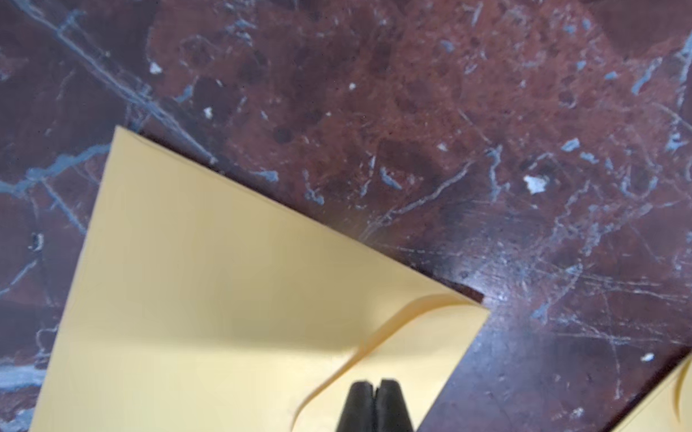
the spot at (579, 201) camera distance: 10cm
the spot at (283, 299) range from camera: 11cm
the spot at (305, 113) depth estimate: 10cm
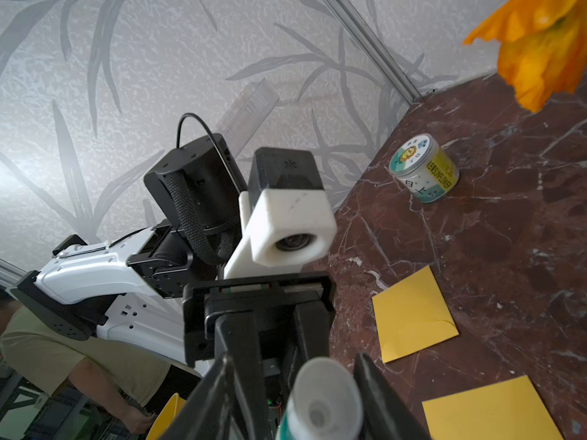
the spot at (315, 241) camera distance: 11cm
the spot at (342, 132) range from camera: 76cm
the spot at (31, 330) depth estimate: 88cm
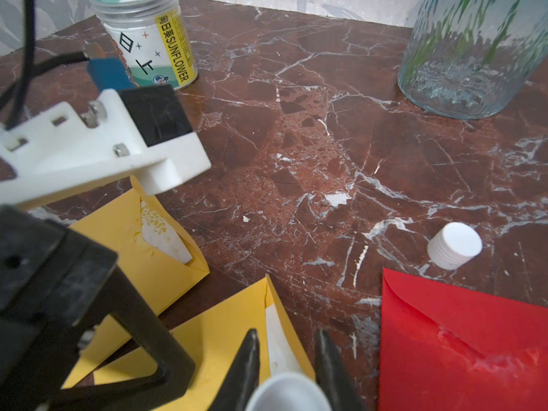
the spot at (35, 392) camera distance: 7cm
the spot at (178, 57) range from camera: 28cm
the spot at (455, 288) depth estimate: 14cm
